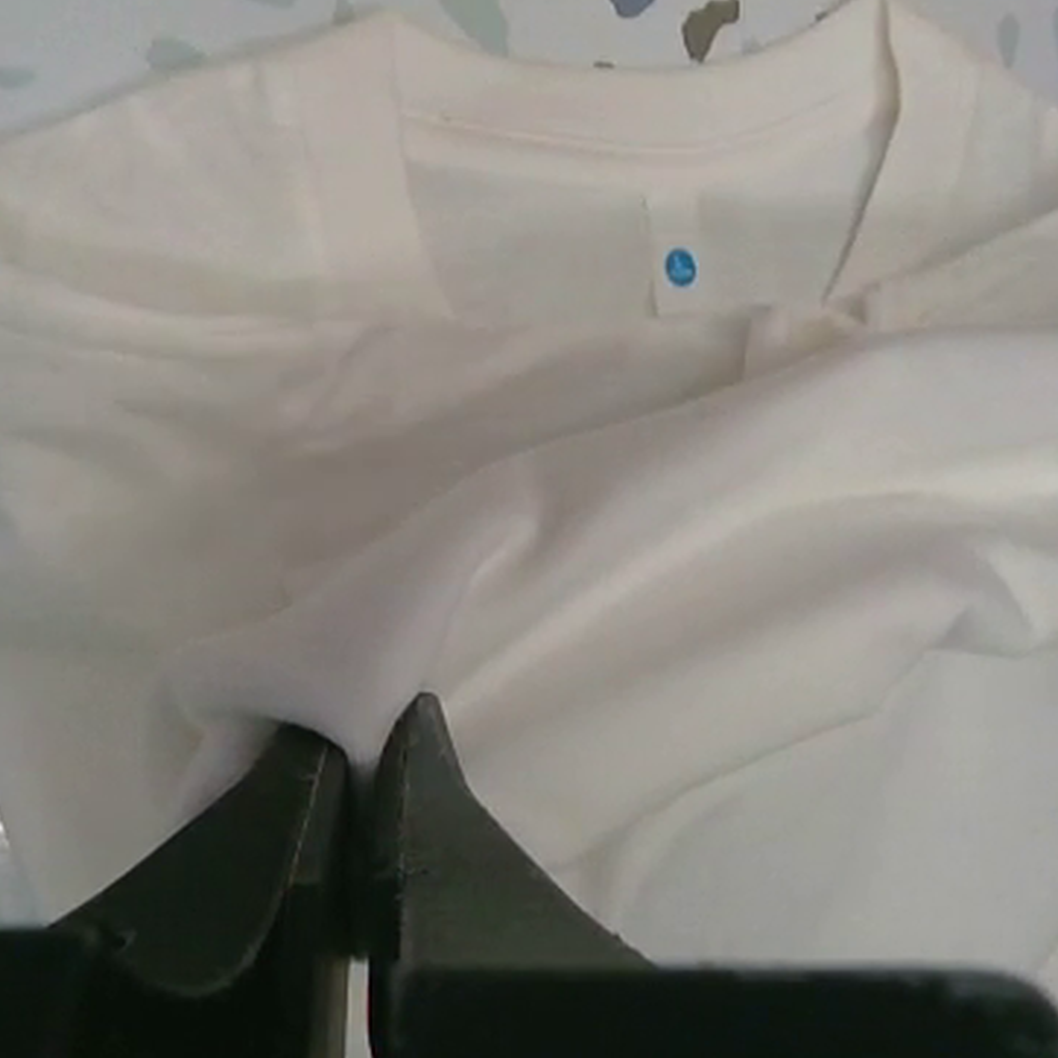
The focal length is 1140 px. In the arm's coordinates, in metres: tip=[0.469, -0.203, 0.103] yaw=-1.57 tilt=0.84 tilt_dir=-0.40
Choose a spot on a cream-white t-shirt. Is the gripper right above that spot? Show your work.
Cream-white t-shirt: at (714, 442)
Spot straight below the gripper: (223, 615)
Error right in the picture ≈ 0.065 m
Error up in the picture ≈ 0.035 m
Picture right, in the arm's axes = (cos(yaw), sin(yaw)) = (cos(-1.57), sin(-1.57)) = (0.001, -1.000)
Picture up, in the arm's axes = (-sin(yaw), cos(yaw)) = (1.000, 0.001)
Move = error right × picture right + error up × picture up = 0.065 × (0.001, -1.000) + 0.035 × (1.000, 0.001) = (0.035, -0.065) m
New position = tip + move = (0.469, -0.203) + (0.035, -0.065) = (0.504, -0.268) m
Distance to move = √(0.035² + (-0.065)²) = 0.074 m
Lined up (within 0.02 m)? 0.074 ≥ 0.02, so no
